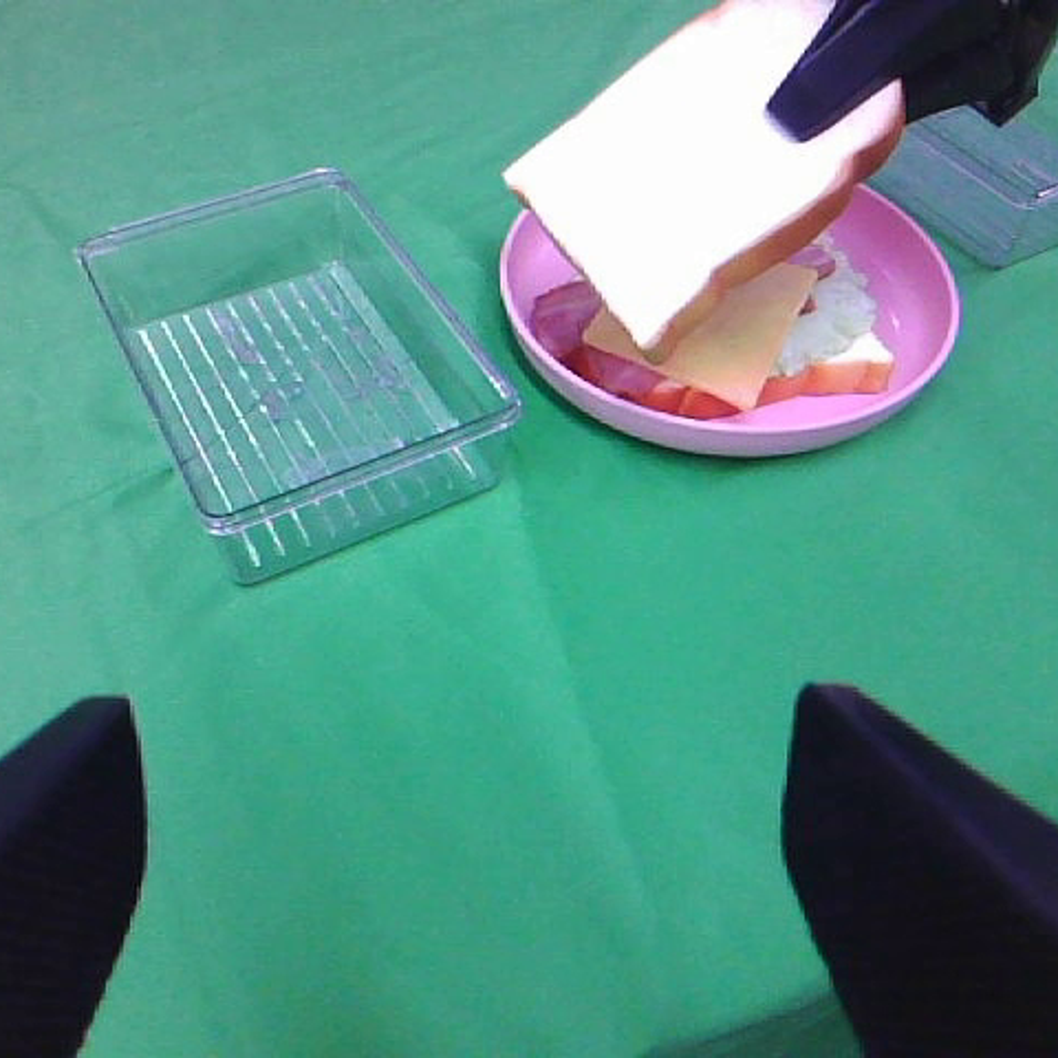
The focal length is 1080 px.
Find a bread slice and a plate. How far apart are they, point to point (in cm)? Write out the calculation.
Bread slice: at (668, 188), depth ≈ 40.1 cm
Plate: at (902, 265), depth ≈ 53.4 cm
Gap across the image ≈ 13.9 cm
Depth gap = 53.4 - 40.1 = 13.3 cm
Straight-line distance = sqrt(gap across the image^2 + depth gap^2) = sqrt(13.9^2 + 13.3^2) = 19.2 cm
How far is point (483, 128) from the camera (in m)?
0.65
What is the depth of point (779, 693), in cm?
40.2
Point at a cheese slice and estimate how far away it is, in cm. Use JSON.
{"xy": [726, 358], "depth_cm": 48.1}
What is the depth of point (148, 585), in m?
0.44
